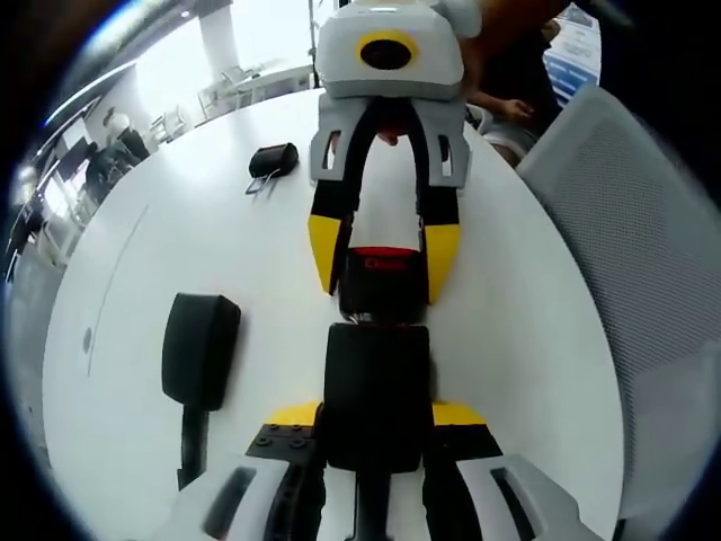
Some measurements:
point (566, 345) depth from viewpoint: 12.9 cm
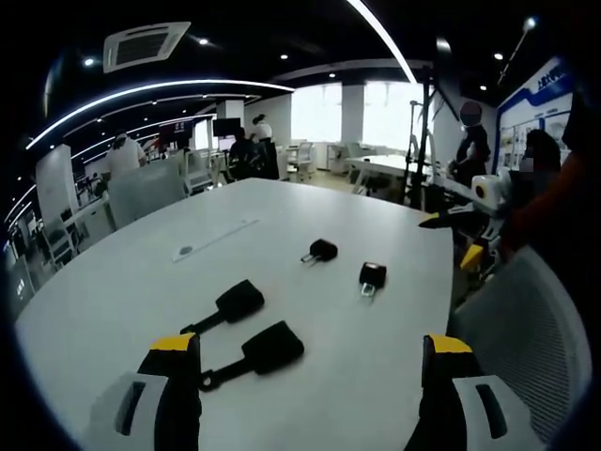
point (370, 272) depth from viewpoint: 35.6 cm
